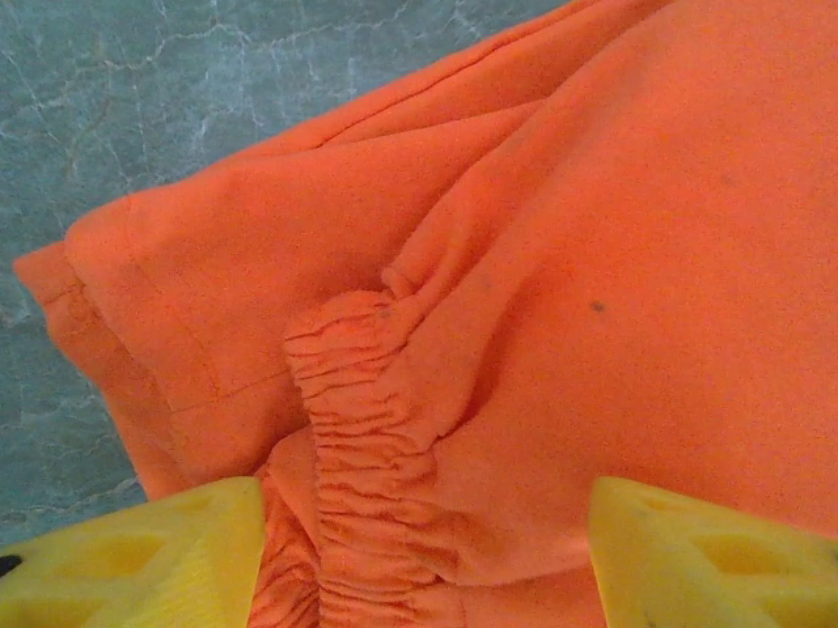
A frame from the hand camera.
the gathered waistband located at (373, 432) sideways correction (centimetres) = 1.3 left
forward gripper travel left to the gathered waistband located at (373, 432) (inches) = 1.3
